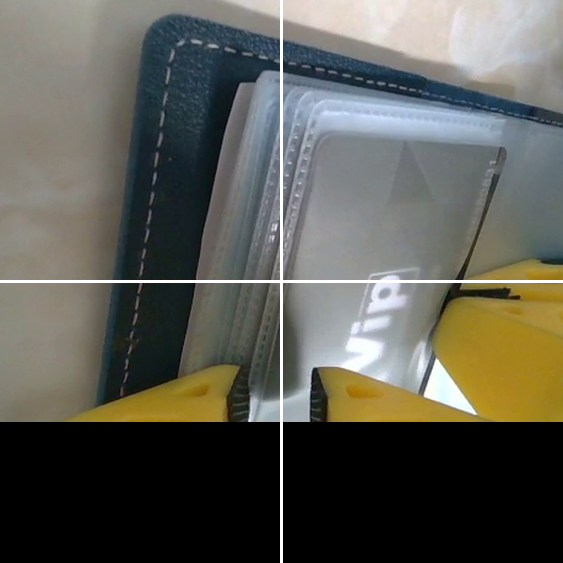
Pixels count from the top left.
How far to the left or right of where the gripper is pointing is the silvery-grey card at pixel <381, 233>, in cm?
right 2.1 cm
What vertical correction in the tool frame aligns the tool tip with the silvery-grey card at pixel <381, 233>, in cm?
up 2.5 cm
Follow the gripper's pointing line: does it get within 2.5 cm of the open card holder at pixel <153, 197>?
no
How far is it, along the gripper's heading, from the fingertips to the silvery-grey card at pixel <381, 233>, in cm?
1.7 cm
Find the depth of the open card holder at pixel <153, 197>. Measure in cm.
7.6 cm
